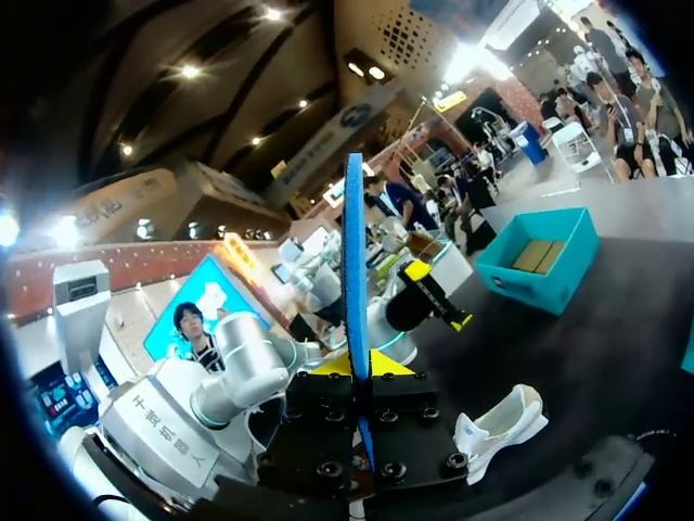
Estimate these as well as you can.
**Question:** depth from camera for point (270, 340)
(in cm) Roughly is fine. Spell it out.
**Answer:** forty-six centimetres

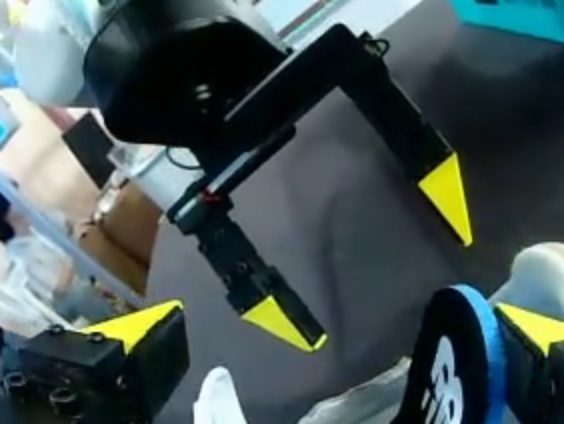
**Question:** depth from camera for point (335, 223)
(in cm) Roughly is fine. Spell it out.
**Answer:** forty-three centimetres

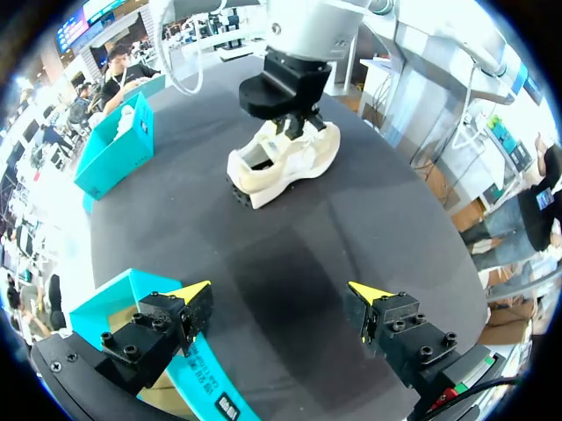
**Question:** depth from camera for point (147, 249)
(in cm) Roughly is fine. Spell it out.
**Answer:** thirty-five centimetres

